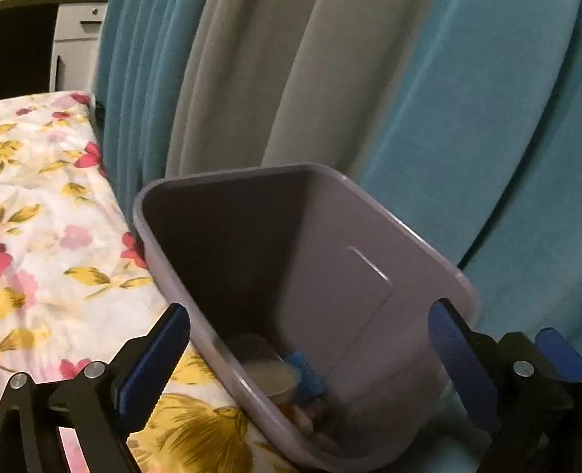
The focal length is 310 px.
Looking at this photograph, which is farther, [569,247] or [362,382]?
[362,382]

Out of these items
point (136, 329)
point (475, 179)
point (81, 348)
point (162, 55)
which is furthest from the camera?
point (162, 55)

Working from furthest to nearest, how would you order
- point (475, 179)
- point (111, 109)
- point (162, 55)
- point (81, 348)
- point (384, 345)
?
point (111, 109) > point (162, 55) > point (384, 345) > point (475, 179) > point (81, 348)

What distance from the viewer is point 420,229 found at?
29.7cm

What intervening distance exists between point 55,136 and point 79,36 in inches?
38.00

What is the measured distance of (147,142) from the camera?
48.9cm

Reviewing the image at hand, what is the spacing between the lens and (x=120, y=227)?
0.23 metres

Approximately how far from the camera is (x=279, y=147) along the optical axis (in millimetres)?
352

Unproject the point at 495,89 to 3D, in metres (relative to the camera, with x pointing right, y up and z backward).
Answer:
(0.172, 0.124, -0.199)

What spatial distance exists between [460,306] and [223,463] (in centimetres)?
23.8

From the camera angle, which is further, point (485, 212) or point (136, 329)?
point (485, 212)

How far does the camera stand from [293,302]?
432mm

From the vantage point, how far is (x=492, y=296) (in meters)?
0.23

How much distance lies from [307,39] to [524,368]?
325 mm

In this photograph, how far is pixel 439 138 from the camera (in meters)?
0.26

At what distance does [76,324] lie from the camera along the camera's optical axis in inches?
6.09

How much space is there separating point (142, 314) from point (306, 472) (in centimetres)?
13.7

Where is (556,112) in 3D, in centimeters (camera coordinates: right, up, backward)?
(22.7, 10.4, -17.7)

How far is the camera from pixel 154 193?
20.7 cm

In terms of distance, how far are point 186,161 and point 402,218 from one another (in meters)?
0.29

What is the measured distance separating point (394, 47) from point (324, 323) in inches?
13.49

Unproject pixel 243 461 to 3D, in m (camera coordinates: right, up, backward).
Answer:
(-0.027, -0.120, -0.133)

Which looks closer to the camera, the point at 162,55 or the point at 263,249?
the point at 263,249
